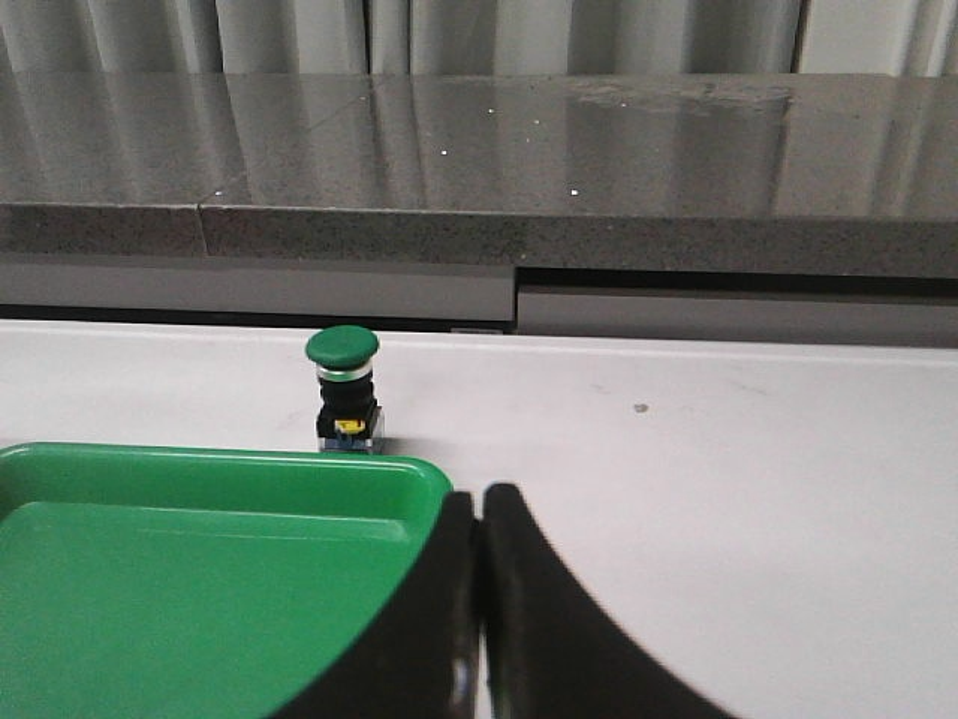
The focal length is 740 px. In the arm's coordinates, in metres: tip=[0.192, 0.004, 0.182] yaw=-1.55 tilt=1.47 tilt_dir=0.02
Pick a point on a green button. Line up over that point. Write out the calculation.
Green button: at (345, 345)
Going straight down, the gripper lands: below the picture
Error right in the picture ≈ -0.074 m
Error up in the picture ≈ 0.254 m
Picture right, in the arm's axes = (cos(yaw), sin(yaw)) = (cos(-1.55), sin(-1.55)) = (0.021, -1.000)
Picture up, in the arm's axes = (-sin(yaw), cos(yaw)) = (1.000, 0.021)
Move = error right * picture right + error up * picture up = -0.074 * (0.021, -1.000) + 0.254 * (1.000, 0.021) = (0.252, 0.079) m
Target = tip + move = (0.192, 0.004) + (0.252, 0.079) = (0.444, 0.083) m
Distance to move = sqrt(0.252^2 + 0.079^2) = 0.264 m
Lined up already (within 0.02 m)? 0.264 >= 0.02, so no
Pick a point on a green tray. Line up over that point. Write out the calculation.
Green tray: at (181, 583)
Going straight down, the gripper lands: below the picture
Error right in the picture ≈ -0.141 m
Error up in the picture ≈ 0.165 m
Picture right, in the arm's axes = (cos(yaw), sin(yaw)) = (cos(-1.55), sin(-1.55)) = (0.021, -1.000)
Picture up, in the arm's axes = (-sin(yaw), cos(yaw)) = (1.000, 0.021)
Move = error right * picture right + error up * picture up = -0.141 * (0.021, -1.000) + 0.165 * (1.000, 0.021) = (0.162, 0.144) m
Target = tip + move = (0.192, 0.004) + (0.162, 0.144) = (0.354, 0.148) m
Distance to move = sqrt(0.162^2 + 0.144^2) = 0.217 m
Lined up already (within 0.02 m)? 0.217 >= 0.02, so no
